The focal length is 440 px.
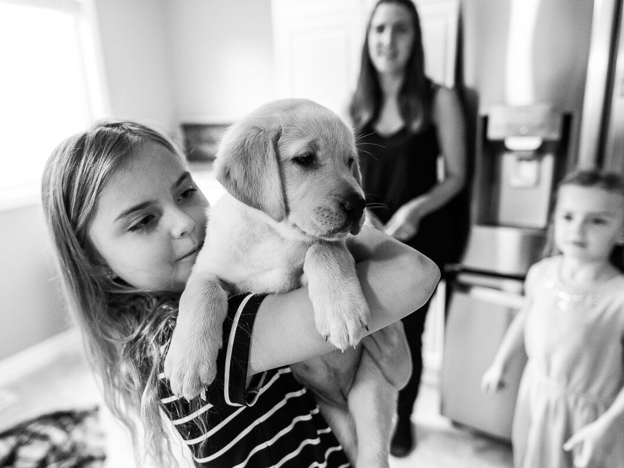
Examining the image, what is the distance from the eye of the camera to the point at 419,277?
0.74 metres

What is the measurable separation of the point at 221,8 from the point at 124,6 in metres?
0.79

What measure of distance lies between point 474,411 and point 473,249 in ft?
2.54

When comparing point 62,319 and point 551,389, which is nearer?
point 551,389

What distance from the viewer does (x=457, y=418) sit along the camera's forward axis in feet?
7.02

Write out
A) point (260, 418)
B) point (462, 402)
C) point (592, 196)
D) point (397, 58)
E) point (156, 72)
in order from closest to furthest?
point (260, 418)
point (592, 196)
point (397, 58)
point (462, 402)
point (156, 72)

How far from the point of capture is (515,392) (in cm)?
191

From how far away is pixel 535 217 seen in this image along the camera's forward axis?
1.81 m

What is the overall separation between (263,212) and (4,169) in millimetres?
3085

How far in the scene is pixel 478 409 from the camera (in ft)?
6.72

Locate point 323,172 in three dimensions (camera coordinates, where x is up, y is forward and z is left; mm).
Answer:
(124, 892, -24)

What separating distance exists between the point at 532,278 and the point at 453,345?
1.83 ft

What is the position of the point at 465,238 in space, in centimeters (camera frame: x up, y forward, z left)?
(-2, 196, -68)

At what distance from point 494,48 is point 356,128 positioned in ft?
1.96

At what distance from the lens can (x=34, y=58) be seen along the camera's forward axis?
321 cm

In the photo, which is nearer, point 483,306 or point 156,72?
point 483,306

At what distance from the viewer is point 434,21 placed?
6.06 feet

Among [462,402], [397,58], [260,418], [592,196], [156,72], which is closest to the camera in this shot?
[260,418]

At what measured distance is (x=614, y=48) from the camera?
4.91ft

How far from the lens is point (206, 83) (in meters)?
4.00

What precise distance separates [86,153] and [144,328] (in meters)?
0.35

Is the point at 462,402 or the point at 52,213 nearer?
the point at 52,213

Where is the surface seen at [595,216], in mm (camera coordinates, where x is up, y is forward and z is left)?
(57, 1435, -913)
